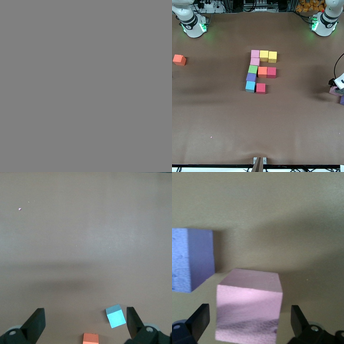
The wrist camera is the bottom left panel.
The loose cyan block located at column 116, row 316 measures 6 cm across.
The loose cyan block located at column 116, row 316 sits 54 cm from the camera.
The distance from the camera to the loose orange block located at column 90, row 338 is 57 cm.
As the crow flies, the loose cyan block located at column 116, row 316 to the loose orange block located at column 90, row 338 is 15 cm.
